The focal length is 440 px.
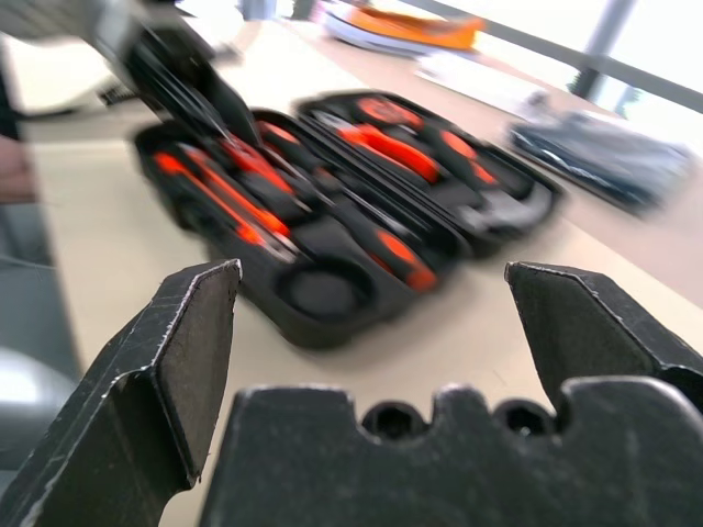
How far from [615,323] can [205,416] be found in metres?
0.07

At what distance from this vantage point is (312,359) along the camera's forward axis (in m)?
0.22

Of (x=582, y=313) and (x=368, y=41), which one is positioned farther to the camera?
(x=368, y=41)

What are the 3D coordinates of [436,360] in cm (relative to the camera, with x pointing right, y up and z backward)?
(4.9, -5.3, -23.2)

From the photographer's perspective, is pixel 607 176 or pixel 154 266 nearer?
pixel 154 266

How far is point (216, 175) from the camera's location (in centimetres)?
29.4

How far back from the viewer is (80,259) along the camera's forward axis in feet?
0.83

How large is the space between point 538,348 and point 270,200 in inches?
9.24

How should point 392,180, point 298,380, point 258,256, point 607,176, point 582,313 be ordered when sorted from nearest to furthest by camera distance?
point 582,313, point 298,380, point 258,256, point 392,180, point 607,176

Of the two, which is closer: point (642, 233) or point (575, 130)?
point (642, 233)

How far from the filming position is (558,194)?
1.187ft

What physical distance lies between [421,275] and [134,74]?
0.817 ft

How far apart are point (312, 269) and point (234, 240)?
1.99 inches

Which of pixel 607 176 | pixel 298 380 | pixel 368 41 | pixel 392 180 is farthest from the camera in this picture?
pixel 368 41

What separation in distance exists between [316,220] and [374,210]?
0.133ft

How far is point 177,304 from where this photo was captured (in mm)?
69

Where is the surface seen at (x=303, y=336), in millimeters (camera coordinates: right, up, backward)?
(-22, -39, -222)

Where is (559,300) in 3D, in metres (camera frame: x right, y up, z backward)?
(0.040, -0.007, -0.081)

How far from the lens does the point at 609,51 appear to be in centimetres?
77.5

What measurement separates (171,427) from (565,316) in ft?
0.23

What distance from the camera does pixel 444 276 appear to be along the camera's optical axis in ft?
0.87

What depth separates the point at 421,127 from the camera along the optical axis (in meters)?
0.41

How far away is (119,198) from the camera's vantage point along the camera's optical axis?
30.6 cm
